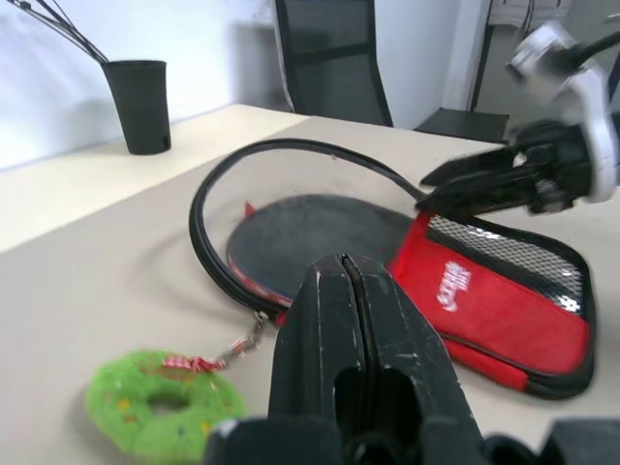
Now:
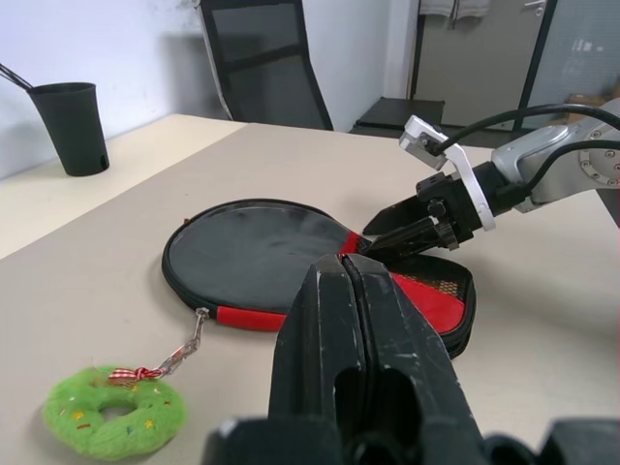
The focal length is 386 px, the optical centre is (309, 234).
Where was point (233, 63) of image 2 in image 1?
[301, 56]
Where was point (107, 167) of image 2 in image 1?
[168, 147]
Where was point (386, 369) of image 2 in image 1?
on the gripper
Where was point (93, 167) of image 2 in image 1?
[156, 146]
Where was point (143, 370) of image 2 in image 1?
[199, 360]
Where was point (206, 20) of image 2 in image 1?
[278, 9]
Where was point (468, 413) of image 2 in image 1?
on the gripper
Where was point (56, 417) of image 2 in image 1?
[100, 403]
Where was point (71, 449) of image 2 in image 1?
[112, 443]
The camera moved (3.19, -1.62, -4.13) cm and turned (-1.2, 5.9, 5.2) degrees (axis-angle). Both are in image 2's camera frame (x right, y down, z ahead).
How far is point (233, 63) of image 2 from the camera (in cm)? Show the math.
In image 1: (301, 56)
Lens distortion: small
Corrected for the turn = (301, 56) rotated by (1.2, -5.9, -5.2) degrees = (244, 48)
Parallax in y = 48 - 63 = -15 px
Pixels from centre = 48 - 234 = -186 px
Depth = (focal length · move down - pixels from centre · move ahead) / parallax = (386 · (-1.62) - (-186) · (-4.13)) / (-15) = (-625.32 - 768.18) / (-15) = -1393.5 / (-15) = 92.9 cm
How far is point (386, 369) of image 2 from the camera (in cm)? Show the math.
In image 1: it moves with the camera, so can't triangulate
Estimated depth ≈ 6.0 cm
